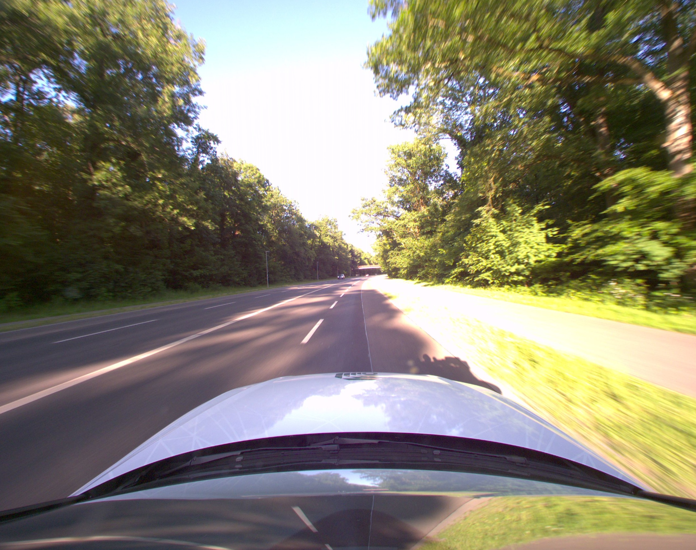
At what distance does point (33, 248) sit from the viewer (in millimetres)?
14110

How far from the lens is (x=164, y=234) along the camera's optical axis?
20.6 m

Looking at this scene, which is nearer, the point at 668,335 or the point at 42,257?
the point at 668,335

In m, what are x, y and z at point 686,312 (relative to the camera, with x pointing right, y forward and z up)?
(8.91, 6.96, -1.03)

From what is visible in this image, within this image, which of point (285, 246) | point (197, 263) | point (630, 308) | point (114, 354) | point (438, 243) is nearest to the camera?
point (114, 354)

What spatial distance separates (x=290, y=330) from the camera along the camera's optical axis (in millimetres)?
7274

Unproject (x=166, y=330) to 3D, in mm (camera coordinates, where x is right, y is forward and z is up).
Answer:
(-5380, 7523, -1618)

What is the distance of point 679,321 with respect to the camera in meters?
6.26

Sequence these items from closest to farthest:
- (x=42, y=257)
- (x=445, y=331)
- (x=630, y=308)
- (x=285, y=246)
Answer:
(x=445, y=331) < (x=630, y=308) < (x=42, y=257) < (x=285, y=246)

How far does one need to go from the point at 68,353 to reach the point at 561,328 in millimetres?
11166

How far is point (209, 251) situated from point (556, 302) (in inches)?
1231

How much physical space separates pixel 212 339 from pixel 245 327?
141 cm

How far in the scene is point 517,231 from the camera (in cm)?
1346

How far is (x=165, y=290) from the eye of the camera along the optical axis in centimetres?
2152

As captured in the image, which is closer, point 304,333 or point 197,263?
point 304,333

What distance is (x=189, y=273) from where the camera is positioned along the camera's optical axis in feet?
83.8

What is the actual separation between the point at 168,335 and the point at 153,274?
17.1 meters

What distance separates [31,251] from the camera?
12.5 meters

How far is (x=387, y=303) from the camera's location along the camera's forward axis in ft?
45.4

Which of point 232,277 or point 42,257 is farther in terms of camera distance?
point 232,277

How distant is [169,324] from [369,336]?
21.9 ft

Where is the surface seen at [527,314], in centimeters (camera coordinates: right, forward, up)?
(586, 874, -135)

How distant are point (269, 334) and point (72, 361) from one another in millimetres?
3599
